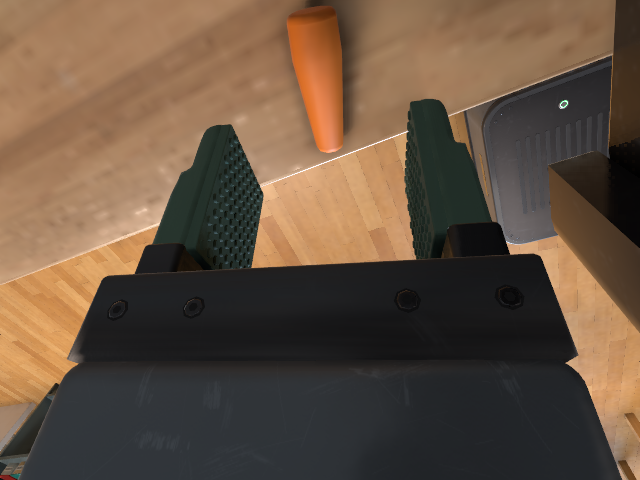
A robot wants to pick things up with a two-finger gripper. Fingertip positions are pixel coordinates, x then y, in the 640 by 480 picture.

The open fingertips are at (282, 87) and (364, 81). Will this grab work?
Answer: Yes

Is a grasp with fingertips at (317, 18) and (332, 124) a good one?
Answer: No

